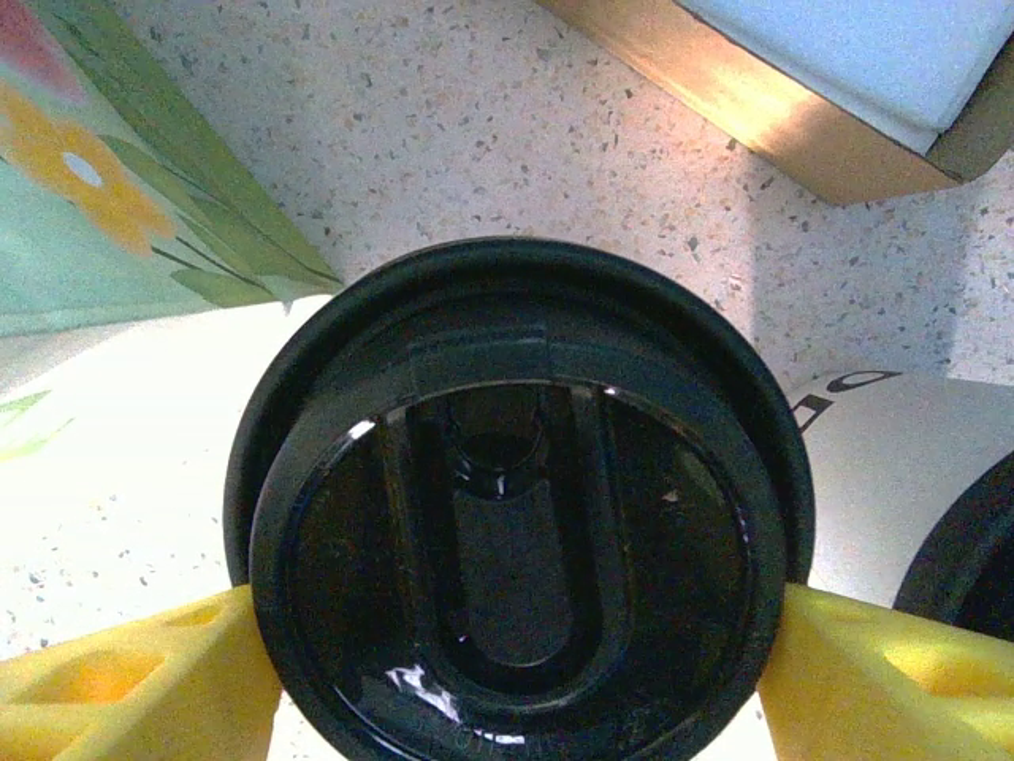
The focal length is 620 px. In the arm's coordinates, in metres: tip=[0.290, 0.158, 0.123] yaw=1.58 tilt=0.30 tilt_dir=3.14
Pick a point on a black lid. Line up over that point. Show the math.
Black lid: at (514, 493)
Spot straight below the gripper: (518, 617)
Error right in the picture ~ 0.000 m
Error up in the picture ~ 0.023 m
Picture right, in the arm's axes = (cos(yaw), sin(yaw)) = (cos(1.58), sin(1.58)) = (-0.009, 1.000)
Picture up, in the arm's axes = (-sin(yaw), cos(yaw)) = (-1.000, -0.009)
Move = error right * picture right + error up * picture up = 0.000 * (-0.009, 1.000) + 0.023 * (-1.000, -0.009) = (-0.023, 0.000) m
Goal = tip + move = (0.290, 0.158) + (-0.023, 0.000) = (0.267, 0.158) m
Distance to move = sqrt((-0.023)**2 + 0.000**2) = 0.023 m
Lined up before the move (within 0.02 m)? 0.023 >= 0.02, so no
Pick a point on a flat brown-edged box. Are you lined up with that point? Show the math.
Flat brown-edged box: at (777, 95)
Spot straight below the gripper: (518, 617)
Error right in the picture ~ 0.061 m
Error up in the picture ~ 0.092 m
Picture right, in the arm's axes = (cos(yaw), sin(yaw)) = (cos(1.58), sin(1.58)) = (-0.009, 1.000)
Picture up, in the arm's axes = (-sin(yaw), cos(yaw)) = (-1.000, -0.009)
Move = error right * picture right + error up * picture up = 0.061 * (-0.009, 1.000) + 0.092 * (-1.000, -0.009) = (-0.093, 0.060) m
Goal = tip + move = (0.290, 0.158) + (-0.093, 0.060) = (0.197, 0.218) m
Distance to move = sqrt((-0.093)**2 + 0.060**2) = 0.111 m
Lined up (within 0.02 m)? 0.111 >= 0.02, so no
